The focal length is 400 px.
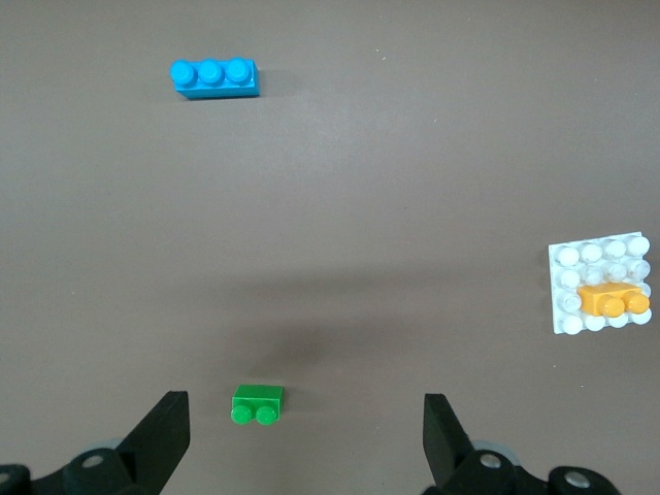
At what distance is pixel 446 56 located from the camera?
0.50 m

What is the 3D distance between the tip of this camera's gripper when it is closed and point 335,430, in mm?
449

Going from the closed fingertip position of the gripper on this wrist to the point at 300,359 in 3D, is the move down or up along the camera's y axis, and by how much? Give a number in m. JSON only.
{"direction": "down", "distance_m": 0.086}

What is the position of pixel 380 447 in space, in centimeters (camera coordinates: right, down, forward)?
(6.8, 28.2, 57.5)

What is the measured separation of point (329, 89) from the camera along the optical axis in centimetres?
50.4

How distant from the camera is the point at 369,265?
537 millimetres

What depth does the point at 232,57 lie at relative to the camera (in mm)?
496

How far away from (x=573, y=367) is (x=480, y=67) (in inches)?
17.12

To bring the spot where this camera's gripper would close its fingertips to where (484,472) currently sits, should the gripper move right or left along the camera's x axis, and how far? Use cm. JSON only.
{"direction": "right", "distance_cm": 4.9}

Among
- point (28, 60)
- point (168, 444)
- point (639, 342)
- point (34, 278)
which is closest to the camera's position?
point (168, 444)

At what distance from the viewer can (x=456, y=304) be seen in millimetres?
549

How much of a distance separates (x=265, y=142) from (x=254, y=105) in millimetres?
48

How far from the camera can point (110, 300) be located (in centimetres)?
53.4

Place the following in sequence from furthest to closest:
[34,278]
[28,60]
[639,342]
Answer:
[639,342]
[34,278]
[28,60]

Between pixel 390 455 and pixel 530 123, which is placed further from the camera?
pixel 390 455

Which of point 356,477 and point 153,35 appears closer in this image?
point 153,35

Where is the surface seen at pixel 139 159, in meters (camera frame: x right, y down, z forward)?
(-0.248, -0.119, 0.509)

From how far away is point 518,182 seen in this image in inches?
20.77

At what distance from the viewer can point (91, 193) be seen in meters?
0.51

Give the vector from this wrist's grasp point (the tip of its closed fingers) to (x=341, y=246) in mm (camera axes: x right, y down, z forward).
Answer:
(22, -69, 368)

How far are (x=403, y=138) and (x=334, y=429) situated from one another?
0.41m

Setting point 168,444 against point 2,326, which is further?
point 2,326

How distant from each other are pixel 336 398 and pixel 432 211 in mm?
291

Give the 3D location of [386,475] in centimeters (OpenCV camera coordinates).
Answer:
(7.8, 32.9, 58.3)

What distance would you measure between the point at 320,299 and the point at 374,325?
83 mm

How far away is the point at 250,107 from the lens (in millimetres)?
505

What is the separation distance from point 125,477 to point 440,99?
51.8 centimetres
